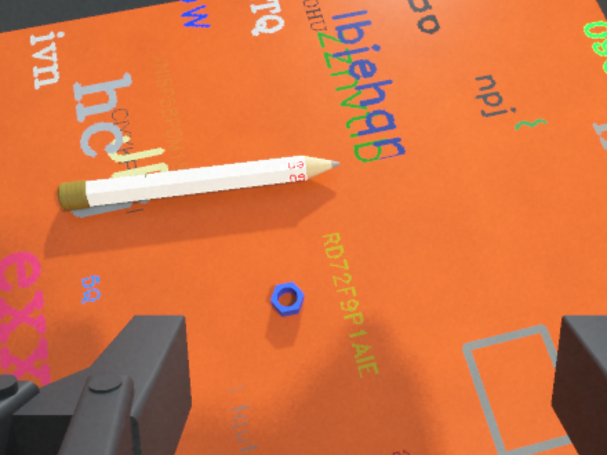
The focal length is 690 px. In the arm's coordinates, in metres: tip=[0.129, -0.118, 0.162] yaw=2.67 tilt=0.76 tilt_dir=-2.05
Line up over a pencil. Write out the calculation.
Pencil: at (189, 181)
Spot straight below the gripper: (354, 436)
Offset right in the image: about -0.056 m
Offset up in the image: about 0.084 m
Image right, in the arm's axes = (cos(yaw), sin(yaw)) = (cos(2.67), sin(2.67)) = (-0.891, 0.454)
Image up, in the arm's axes = (-sin(yaw), cos(yaw)) = (-0.454, -0.891)
Move = offset right * image right + offset up * image up = -0.056 * (-0.891, 0.454) + 0.084 * (-0.454, -0.891) = (0.012, -0.100) m
Target = tip + move = (0.129, -0.118) + (0.012, -0.100) = (0.141, -0.218) m
Distance to move = sqrt(0.012^2 + (-0.100)^2) = 0.101 m
Lined up to begin with (within 0.02 m)? 0.101 >= 0.02, so no
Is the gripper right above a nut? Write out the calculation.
Nut: at (280, 292)
Spot straight below the gripper: (354, 436)
Offset right in the image: about -0.024 m
Offset up in the image: about 0.046 m
Image right, in the arm's axes = (cos(yaw), sin(yaw)) = (cos(2.67), sin(2.67)) = (-0.891, 0.454)
Image up, in the arm's axes = (-sin(yaw), cos(yaw)) = (-0.454, -0.891)
Move = offset right * image right + offset up * image up = -0.024 * (-0.891, 0.454) + 0.046 * (-0.454, -0.891) = (0.001, -0.052) m
Target = tip + move = (0.129, -0.118) + (0.001, -0.052) = (0.130, -0.170) m
Distance to move = sqrt(0.001^2 + (-0.052)^2) = 0.052 m
Lined up (within 0.02 m)? 0.052 >= 0.02, so no
